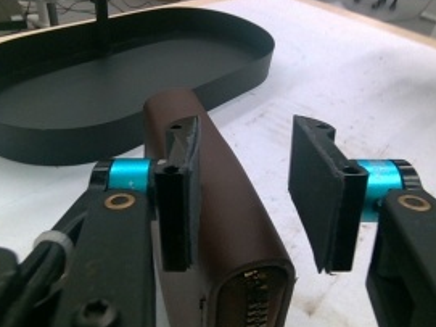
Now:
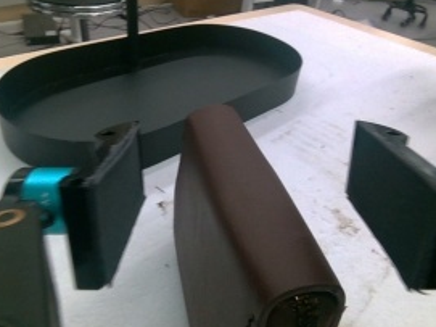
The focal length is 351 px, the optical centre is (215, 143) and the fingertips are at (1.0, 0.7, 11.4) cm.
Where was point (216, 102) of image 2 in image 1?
[186, 86]
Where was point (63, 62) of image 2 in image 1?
[30, 48]
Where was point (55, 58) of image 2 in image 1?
[21, 44]
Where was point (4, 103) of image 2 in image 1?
out of view
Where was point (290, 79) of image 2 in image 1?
[263, 62]
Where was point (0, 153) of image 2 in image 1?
out of view
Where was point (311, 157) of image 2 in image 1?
[284, 138]
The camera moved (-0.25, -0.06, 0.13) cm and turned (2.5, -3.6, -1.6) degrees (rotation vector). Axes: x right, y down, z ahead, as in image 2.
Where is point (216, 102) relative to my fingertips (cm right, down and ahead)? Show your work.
In image 1: (186, 86)
Lens distortion: small
With the camera's turn undone = (186, 86) rotated by (-2.5, 3.6, 1.6) degrees = (210, 101)
Parallax in x = 210 - 216 = -6 px, too small to triangulate
Depth by eye ≈ 33.1 cm
Right of the camera = (x - centre x) * depth / focal length = (216 - 215) * 33.1 / 351 = 0.1 cm
Down from the camera = (y - centre y) * depth / focal length = (102 - 143) * 33.1 / 351 = -3.9 cm
From the fingertips = (right, down, depth) - fingertips = (0.1, -3.9, 33.1) - (1.0, 0.7, 11.4) = (-0.9, -4.6, 21.7) cm
If I closed now, would that point be between the fingertips? no
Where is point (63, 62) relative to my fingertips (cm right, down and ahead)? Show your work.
In image 1: (30, 48)
Lens distortion: small
With the camera's turn undone = (30, 48) rotated by (-2.5, 3.6, 1.6) degrees = (61, 62)
Parallax in x = 61 - 63 = -2 px, too small to triangulate
Depth by eye ≈ 32.1 cm
Right of the camera = (x - centre x) * depth / focal length = (63 - 215) * 32.1 / 351 = -13.9 cm
Down from the camera = (y - centre y) * depth / focal length = (62 - 143) * 32.1 / 351 = -7.4 cm
From the fingertips = (right, down, depth) - fingertips = (-13.9, -7.4, 32.1) - (1.0, 0.7, 11.4) = (-14.9, -8.1, 20.7) cm
If I closed now, would that point be between the fingertips? no
